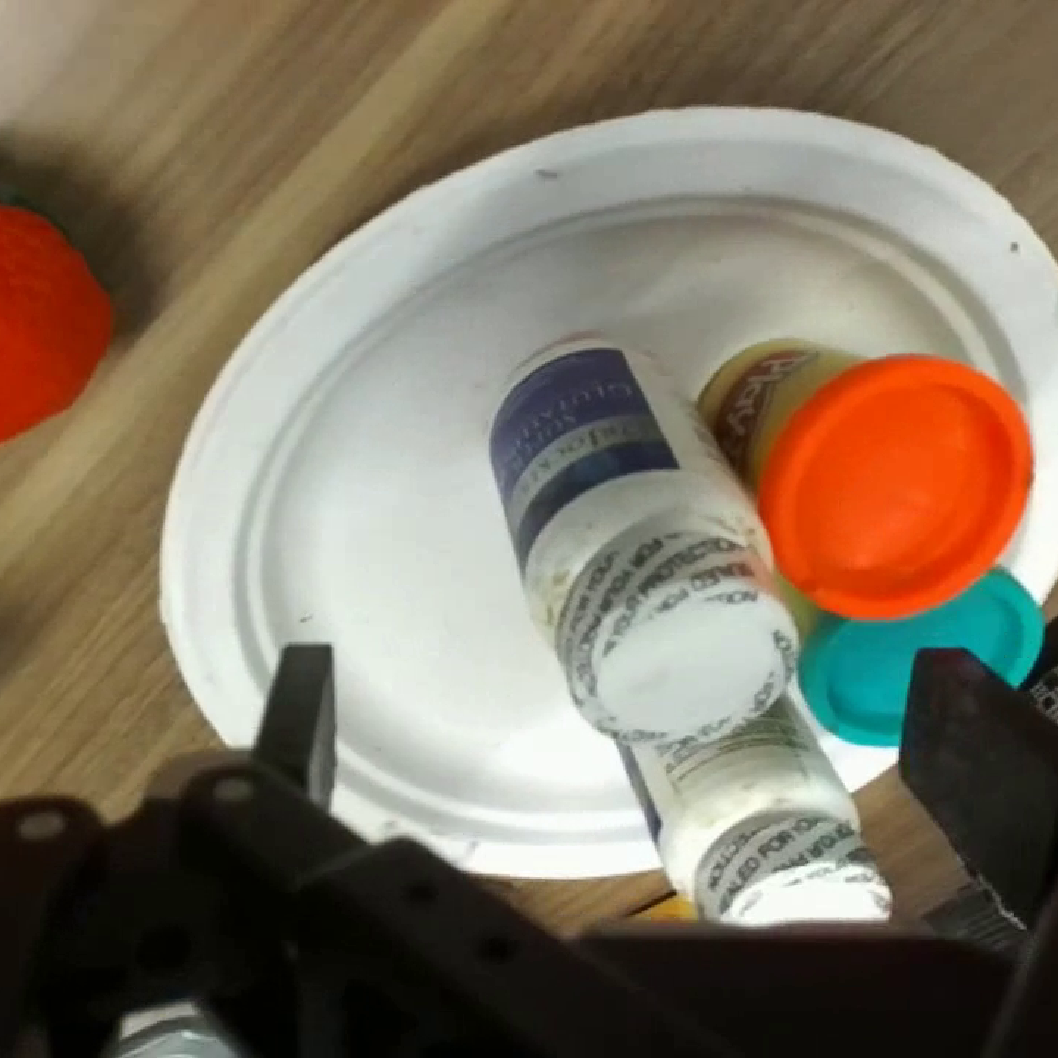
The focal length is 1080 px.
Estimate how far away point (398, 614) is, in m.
0.278
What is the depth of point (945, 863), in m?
0.370
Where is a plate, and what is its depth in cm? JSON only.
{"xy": [706, 229], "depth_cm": 21.9}
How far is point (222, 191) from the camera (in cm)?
21.3
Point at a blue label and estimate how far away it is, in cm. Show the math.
Pixel: (575, 435)
Endpoints: (499, 486), (643, 395)
Size in the image = sqrt((643 - 499)**2 + (486 - 395)**2) = 170 px
Physical size ~ 3.4 cm
Depth = focal length * physical size / size in the image = 1080 * 3.4 / 170 = 21.6 cm
